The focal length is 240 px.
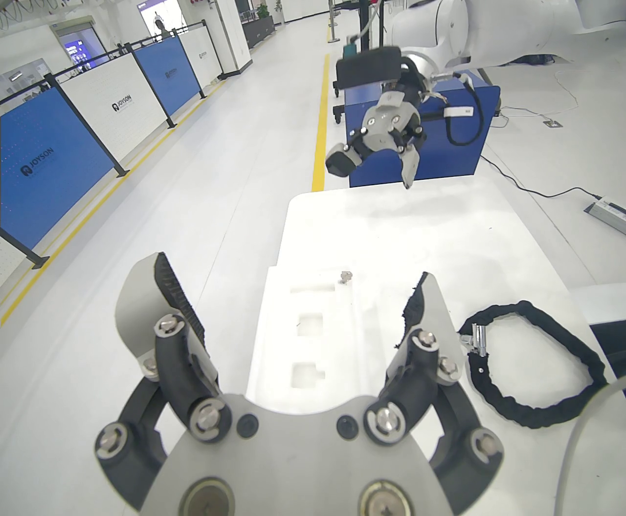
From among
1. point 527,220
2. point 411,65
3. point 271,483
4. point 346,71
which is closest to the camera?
point 271,483

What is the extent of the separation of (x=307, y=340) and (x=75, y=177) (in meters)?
3.215

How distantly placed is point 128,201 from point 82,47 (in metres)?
4.076

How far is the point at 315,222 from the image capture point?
2.245ft

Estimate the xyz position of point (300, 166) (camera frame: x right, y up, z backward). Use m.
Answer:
(0.004, 0.846, -2.065)

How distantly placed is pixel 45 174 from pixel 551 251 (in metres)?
3.915

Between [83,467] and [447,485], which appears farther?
[83,467]

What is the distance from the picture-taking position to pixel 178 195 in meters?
2.188

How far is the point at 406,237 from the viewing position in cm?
57.7

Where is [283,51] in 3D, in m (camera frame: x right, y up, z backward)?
(-0.388, 5.090, -5.389)

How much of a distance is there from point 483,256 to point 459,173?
1.220ft

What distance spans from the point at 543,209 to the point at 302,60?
17.089 ft

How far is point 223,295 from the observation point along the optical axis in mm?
1331

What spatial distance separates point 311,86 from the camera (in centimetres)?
343.5

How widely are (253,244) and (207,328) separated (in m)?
0.605

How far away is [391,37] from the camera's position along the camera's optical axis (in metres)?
0.325

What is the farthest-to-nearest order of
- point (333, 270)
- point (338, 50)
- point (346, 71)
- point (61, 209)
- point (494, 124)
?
point (338, 50) → point (61, 209) → point (494, 124) → point (333, 270) → point (346, 71)

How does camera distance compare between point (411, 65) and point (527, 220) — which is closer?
point (411, 65)

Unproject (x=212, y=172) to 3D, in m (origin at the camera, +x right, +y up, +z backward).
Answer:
(-0.881, 0.912, -2.344)

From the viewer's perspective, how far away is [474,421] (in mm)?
65

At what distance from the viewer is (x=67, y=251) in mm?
2001

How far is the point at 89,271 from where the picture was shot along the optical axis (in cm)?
173.6

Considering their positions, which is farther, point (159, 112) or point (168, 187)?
point (159, 112)
